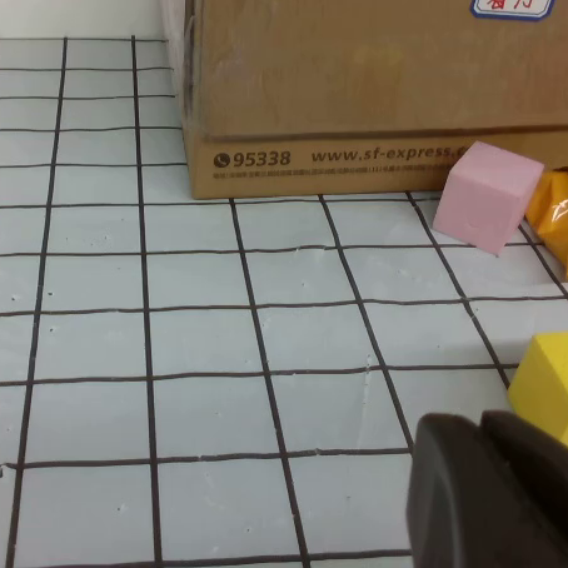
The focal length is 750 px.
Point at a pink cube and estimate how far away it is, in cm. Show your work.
Pixel: (491, 183)
Edge pixels: (467, 242), (505, 151)
Span in pixels = √((505 - 467)² + (242 - 151)²) = 99 px
Real span ≈ 4.8 cm
Distance = focal length × real span / span in pixels = 750 × 4.8 / 99 = 36.4 cm
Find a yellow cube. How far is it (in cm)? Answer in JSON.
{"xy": [547, 385], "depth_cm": 27.6}
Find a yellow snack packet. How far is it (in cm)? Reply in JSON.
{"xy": [554, 205], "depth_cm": 37.1}
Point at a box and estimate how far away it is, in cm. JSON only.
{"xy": [324, 79], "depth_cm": 35.5}
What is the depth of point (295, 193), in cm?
40.5
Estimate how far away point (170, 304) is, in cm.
34.4
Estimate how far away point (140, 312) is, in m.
0.340
